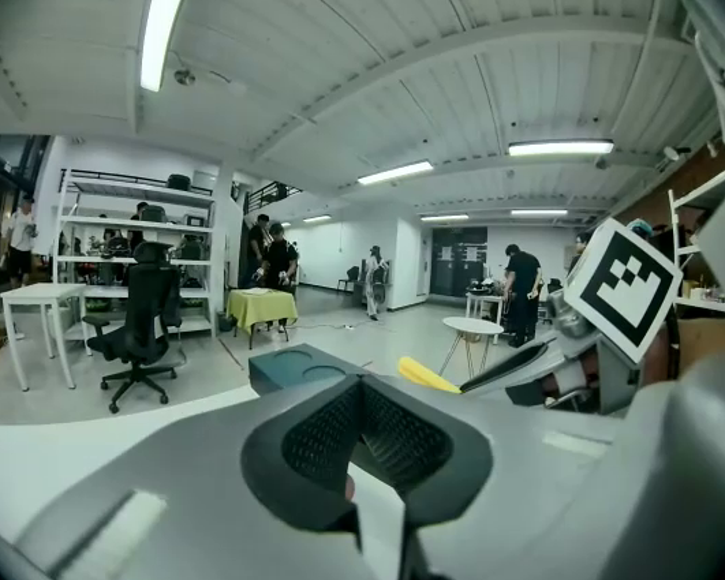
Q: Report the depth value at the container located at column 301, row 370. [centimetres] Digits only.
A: 36.3
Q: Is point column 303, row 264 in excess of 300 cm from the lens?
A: yep
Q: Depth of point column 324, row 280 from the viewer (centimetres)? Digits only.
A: 611.0
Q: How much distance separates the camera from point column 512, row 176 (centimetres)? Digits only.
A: 291.9
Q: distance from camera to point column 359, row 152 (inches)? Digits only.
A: 111.3
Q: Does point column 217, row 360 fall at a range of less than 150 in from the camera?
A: yep
